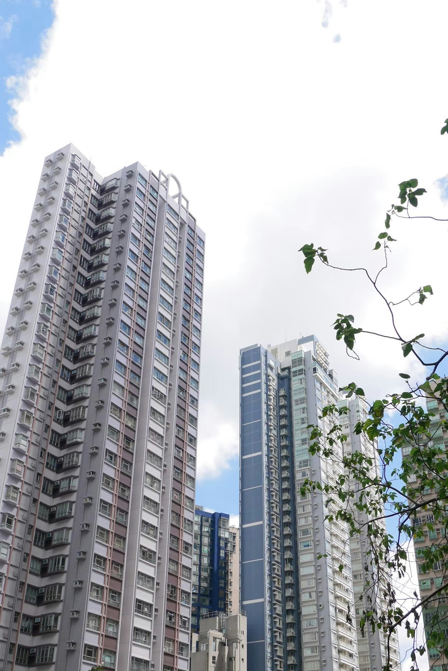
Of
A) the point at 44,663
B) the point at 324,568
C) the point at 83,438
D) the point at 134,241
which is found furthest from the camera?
the point at 324,568

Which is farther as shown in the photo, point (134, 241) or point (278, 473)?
point (278, 473)

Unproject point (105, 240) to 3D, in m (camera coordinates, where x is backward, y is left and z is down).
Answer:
(-51.20, 8.63, -6.88)

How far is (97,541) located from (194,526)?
112 feet

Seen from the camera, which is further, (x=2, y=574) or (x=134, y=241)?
(x=134, y=241)

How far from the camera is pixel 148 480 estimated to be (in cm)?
4429

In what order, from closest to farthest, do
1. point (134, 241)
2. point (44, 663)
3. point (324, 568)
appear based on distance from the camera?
1. point (44, 663)
2. point (134, 241)
3. point (324, 568)

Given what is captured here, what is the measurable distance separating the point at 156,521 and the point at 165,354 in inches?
483

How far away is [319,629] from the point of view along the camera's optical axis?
68780 mm

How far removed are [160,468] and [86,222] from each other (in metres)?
19.3

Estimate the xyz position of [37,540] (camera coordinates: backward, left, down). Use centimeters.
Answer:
(-3965, 1069, 1180)

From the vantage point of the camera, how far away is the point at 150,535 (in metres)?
42.9

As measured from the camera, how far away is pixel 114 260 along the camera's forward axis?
50.5 metres

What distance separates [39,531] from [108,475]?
504cm

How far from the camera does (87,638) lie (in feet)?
119

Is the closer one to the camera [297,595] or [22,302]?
[22,302]

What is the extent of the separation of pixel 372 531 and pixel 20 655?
3355 centimetres

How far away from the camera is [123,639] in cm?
3859

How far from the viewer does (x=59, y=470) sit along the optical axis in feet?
140

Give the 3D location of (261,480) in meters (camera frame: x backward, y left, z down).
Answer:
(-74.86, -4.15, 15.87)

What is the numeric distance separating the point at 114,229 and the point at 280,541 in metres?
40.2

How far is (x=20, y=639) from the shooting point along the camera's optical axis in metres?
36.1

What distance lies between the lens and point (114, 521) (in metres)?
41.3
